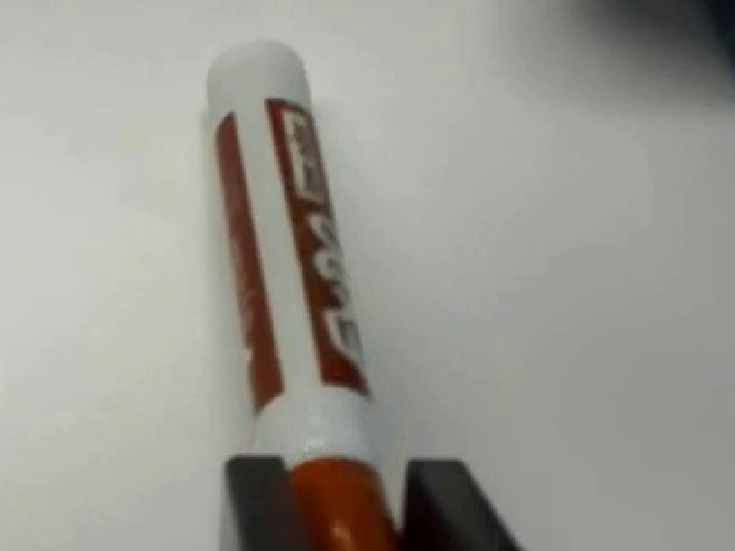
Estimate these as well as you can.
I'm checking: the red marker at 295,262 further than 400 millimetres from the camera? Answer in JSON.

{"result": false}

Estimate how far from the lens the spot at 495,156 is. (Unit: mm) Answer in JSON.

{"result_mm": 258}

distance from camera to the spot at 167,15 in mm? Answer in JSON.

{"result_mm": 257}

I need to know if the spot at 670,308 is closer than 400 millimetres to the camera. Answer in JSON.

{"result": true}

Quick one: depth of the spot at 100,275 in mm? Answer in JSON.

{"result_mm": 239}

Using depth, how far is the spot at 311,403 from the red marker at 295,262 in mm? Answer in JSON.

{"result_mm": 26}

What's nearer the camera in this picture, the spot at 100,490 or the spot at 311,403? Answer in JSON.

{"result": "spot at 311,403"}

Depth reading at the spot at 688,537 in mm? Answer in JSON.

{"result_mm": 242}

